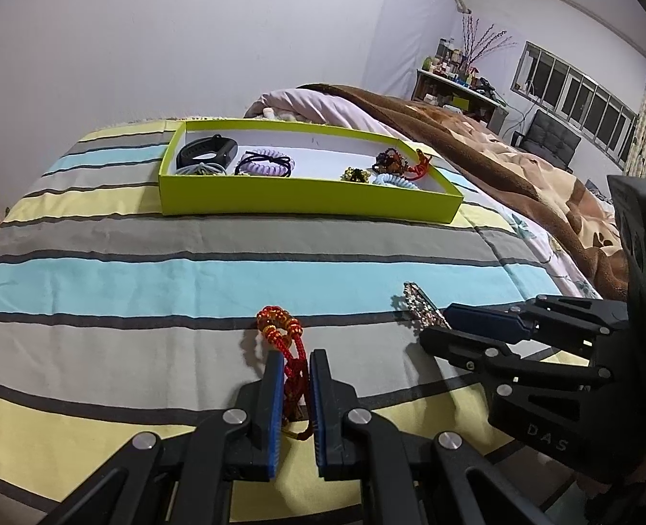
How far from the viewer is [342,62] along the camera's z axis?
1.454 m

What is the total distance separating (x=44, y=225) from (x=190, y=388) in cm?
19.5

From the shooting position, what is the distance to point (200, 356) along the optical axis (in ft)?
0.427

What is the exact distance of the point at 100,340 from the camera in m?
0.117

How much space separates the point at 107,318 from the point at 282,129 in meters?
0.282

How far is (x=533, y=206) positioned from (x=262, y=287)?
707 mm

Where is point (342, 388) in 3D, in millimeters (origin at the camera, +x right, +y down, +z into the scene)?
(7, 42, 93)

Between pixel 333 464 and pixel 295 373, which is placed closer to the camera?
pixel 333 464

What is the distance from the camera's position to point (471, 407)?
0.463 feet

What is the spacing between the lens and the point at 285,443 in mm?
109

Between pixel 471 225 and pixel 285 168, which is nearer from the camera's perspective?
pixel 285 168

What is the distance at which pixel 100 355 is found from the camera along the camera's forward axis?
0.368 feet

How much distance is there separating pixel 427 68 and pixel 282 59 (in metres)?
1.442

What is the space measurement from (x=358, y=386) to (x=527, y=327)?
0.104 meters

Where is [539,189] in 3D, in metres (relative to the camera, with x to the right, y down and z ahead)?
(0.631, -0.220, 0.670)

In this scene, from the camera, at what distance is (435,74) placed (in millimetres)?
1964

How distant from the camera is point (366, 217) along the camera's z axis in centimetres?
25.6

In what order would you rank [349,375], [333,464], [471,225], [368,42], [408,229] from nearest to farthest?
[333,464]
[349,375]
[408,229]
[471,225]
[368,42]

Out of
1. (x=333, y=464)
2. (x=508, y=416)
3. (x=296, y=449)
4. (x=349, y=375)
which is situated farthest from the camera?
(x=349, y=375)

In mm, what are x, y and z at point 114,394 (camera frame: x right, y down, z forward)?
(-96, 60, 101)

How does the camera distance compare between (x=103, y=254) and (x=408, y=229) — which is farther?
(x=408, y=229)

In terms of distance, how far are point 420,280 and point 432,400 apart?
0.308 ft

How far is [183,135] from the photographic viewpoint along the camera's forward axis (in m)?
0.279
